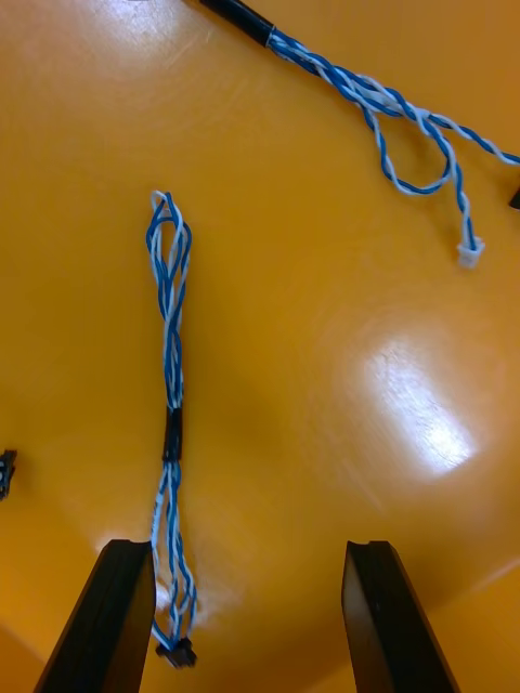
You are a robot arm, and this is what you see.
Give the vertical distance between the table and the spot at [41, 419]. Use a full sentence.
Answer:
The spot at [41, 419] is 0.0 cm above the table.
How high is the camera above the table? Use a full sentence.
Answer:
The camera is 12.3 cm above the table.
